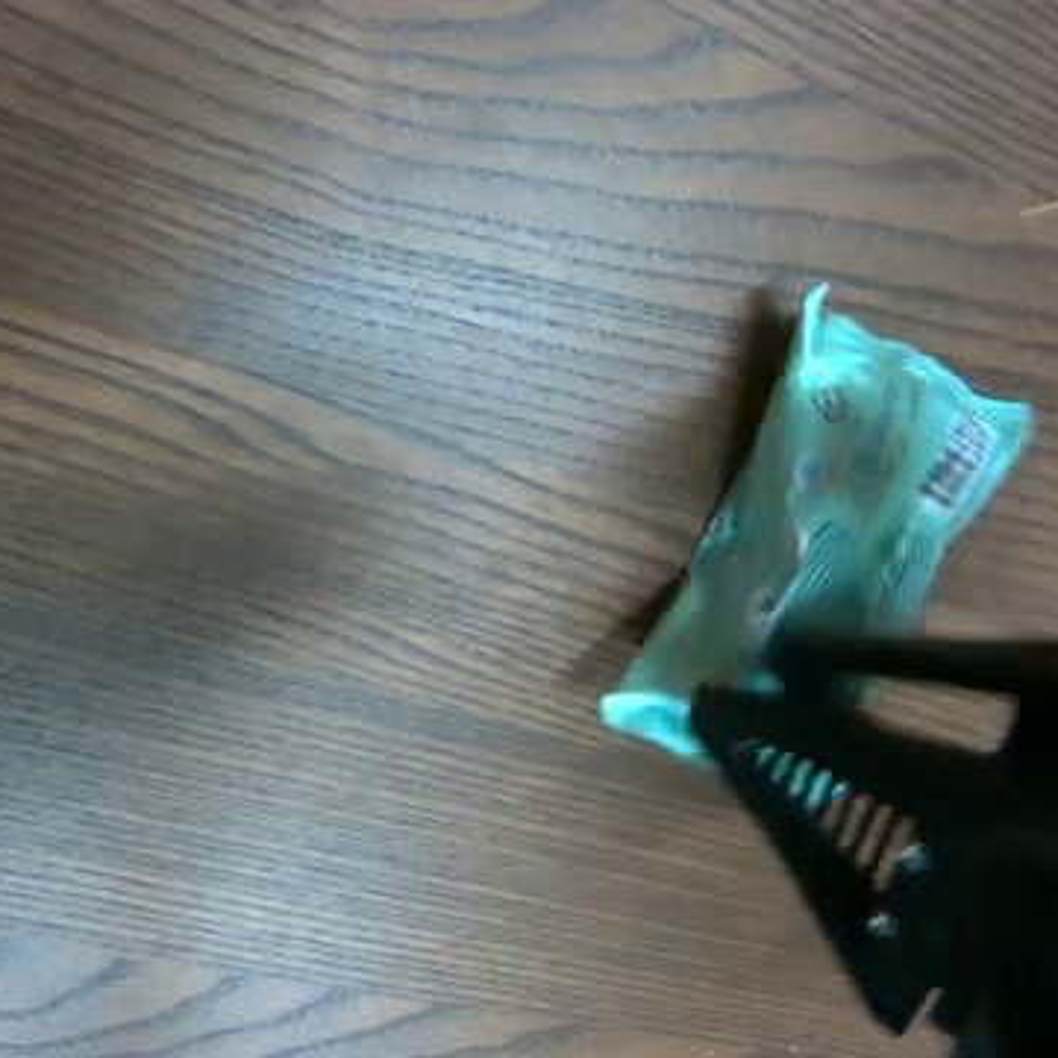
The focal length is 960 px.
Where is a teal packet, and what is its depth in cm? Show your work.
Position in the image: (824, 501)
Edge pixels: (719, 505), (921, 607)
Size in pixels = √((921 − 719)² + (607 − 505)²) = 226 px
Real size ≈ 5.9 cm
Depth = focal length × real size ÷ size in pixels = 960 × 5.9 ÷ 226 = 25.1 cm
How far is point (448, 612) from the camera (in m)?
0.260
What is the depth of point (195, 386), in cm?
23.2
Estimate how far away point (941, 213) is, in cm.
26.8
